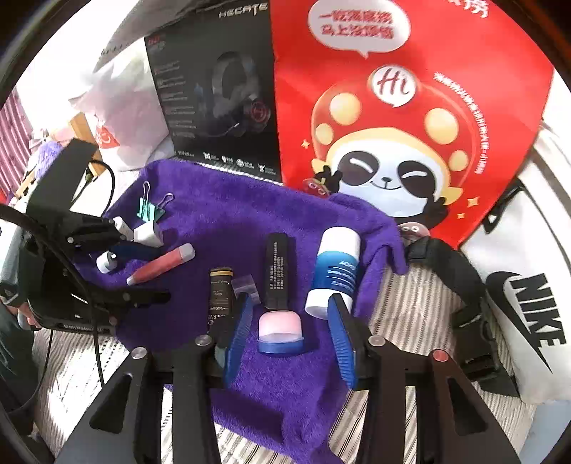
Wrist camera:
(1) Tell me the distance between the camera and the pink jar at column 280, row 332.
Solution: 15.4cm.
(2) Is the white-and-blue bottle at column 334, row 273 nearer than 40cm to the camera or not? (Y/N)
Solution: Y.
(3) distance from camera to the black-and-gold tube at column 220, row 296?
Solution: About 18.0cm from the camera.
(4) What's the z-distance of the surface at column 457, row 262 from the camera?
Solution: 18.0cm.
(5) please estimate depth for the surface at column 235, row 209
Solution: Its depth is about 24.6cm.
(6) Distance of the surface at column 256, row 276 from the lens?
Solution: The surface at column 256, row 276 sits about 20.1cm away.
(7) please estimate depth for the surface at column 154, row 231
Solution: Approximately 20.7cm.
